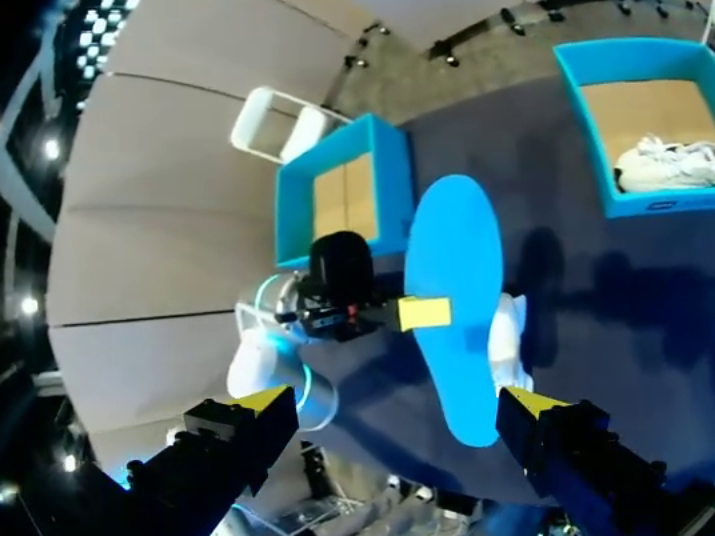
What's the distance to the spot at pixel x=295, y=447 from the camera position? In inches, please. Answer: It's roughly 80.8 inches from the lens.
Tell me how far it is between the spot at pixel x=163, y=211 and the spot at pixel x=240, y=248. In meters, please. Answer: Approximately 0.619 meters.
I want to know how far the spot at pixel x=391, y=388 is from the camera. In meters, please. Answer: 0.672 meters.
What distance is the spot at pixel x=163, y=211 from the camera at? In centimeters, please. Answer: Looks like 146.0 centimeters.
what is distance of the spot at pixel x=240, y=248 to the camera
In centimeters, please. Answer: Maybe 182.0 centimeters.
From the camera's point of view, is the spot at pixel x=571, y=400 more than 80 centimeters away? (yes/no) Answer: no
